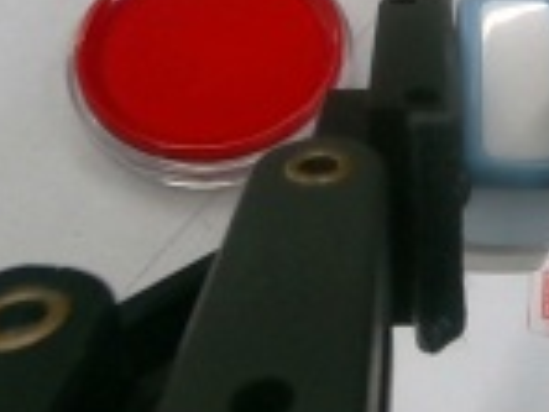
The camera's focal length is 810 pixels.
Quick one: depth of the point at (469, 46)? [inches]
About 3.9 in from the camera.
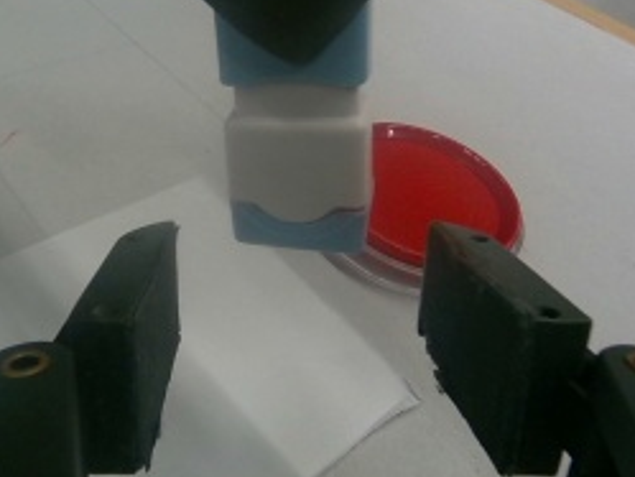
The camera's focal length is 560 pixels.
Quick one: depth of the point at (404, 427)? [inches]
About 6.2 in from the camera.
